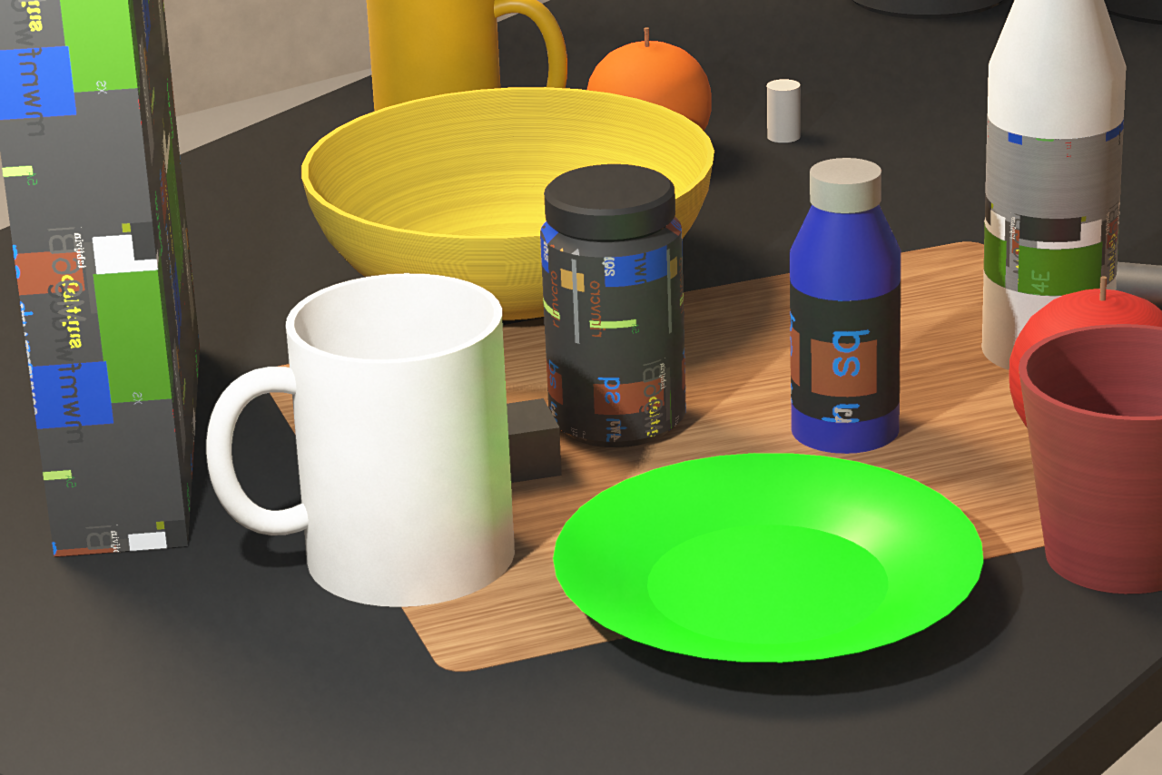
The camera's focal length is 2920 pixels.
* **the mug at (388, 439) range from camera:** 4 feet
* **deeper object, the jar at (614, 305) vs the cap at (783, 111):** The cap
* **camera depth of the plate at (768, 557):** 4 feet
